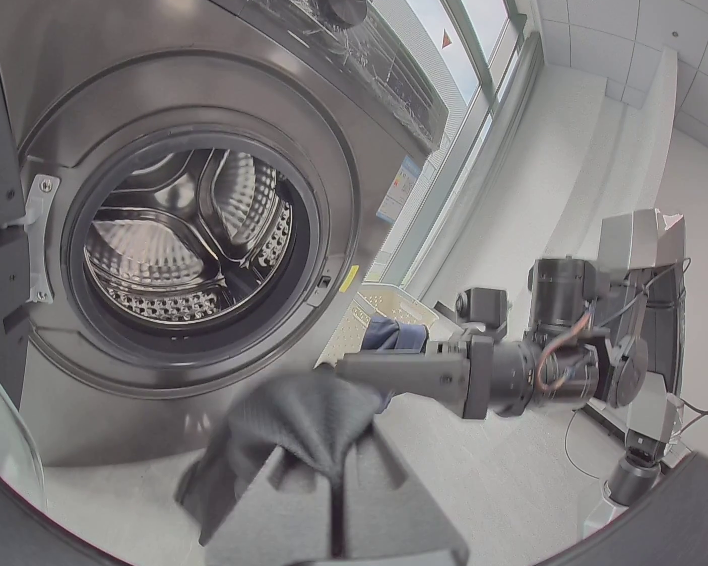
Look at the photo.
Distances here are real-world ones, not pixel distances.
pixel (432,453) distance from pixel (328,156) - 0.97 m
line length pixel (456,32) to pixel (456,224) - 1.43 m
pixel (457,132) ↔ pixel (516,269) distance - 1.24 m
